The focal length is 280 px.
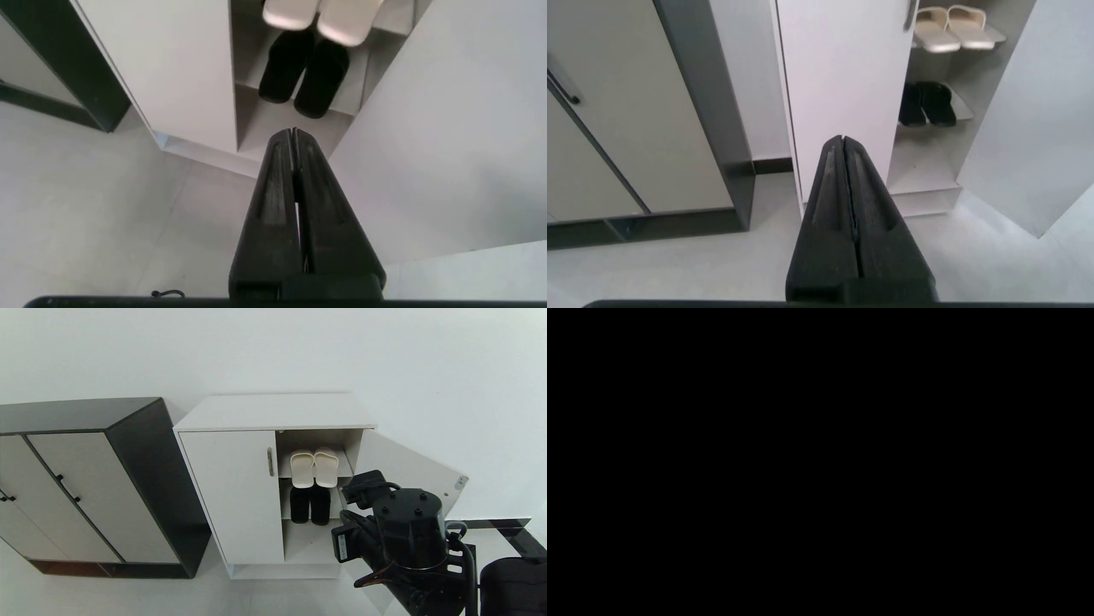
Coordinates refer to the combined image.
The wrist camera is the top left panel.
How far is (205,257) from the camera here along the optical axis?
0.800 metres

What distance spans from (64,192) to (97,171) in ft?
0.367

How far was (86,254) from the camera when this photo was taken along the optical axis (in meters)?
0.795

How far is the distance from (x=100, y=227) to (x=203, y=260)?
0.328 meters

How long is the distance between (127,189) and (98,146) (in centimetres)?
19.9

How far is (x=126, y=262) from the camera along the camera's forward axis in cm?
78.8

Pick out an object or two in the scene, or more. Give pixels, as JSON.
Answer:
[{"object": "open door", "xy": [445, 137]}, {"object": "black slippers", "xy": [321, 81]}]

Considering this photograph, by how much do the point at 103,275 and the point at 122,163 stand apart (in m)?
0.344

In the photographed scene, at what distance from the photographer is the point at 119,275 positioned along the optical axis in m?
0.776

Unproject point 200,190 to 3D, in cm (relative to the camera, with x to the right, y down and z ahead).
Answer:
(-22.8, 11.7, 88.2)

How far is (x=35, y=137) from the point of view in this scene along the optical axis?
37.30 inches

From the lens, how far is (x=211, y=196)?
876 mm

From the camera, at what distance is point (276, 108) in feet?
2.762

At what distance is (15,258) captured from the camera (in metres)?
0.786

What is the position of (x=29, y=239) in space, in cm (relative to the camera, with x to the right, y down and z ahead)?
(-71.0, 25.1, 80.7)
